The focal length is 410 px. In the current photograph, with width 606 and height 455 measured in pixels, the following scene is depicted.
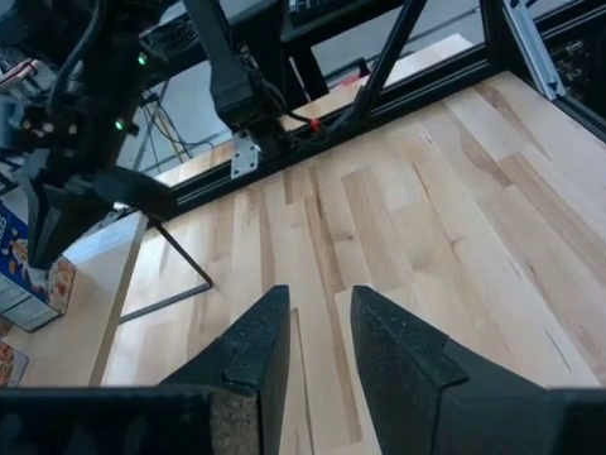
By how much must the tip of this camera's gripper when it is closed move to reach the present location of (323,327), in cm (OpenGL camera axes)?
(1.6, -8.4, -31.6)

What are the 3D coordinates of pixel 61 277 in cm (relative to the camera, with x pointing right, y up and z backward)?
(-23.8, -4.9, -38.8)

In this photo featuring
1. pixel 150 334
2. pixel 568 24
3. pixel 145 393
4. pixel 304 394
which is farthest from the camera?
pixel 568 24

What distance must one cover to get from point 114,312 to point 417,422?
33.9 cm

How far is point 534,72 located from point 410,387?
0.582 metres

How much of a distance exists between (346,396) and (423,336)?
0.318m

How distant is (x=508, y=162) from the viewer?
0.479 meters

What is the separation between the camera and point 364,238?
1.609ft

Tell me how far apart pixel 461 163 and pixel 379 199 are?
107 millimetres

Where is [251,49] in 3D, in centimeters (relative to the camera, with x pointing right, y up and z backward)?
(-12.4, 42.5, -97.7)

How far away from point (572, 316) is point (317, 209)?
1.041ft

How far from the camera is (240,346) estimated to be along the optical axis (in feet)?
0.230

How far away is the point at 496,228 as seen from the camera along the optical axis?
0.424 m

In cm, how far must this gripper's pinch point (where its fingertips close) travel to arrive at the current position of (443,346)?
4.2

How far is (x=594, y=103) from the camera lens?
0.642 m

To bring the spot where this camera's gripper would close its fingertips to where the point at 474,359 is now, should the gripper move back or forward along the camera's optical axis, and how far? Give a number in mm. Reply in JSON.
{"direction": "back", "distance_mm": 42}

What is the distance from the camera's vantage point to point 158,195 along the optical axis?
311 mm

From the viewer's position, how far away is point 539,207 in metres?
0.419

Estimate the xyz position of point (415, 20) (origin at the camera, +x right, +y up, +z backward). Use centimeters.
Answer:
(14.9, 27.3, -54.7)

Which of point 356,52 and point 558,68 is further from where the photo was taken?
point 356,52

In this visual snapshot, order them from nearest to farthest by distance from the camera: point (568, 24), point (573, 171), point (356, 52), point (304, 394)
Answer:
point (304, 394)
point (573, 171)
point (568, 24)
point (356, 52)

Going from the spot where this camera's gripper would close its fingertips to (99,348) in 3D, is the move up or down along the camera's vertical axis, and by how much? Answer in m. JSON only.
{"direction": "down", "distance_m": 0.077}

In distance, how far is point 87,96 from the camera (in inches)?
12.33

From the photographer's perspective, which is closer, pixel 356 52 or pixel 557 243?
pixel 557 243

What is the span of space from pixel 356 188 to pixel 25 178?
0.381 meters

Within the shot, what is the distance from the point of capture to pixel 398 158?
566mm
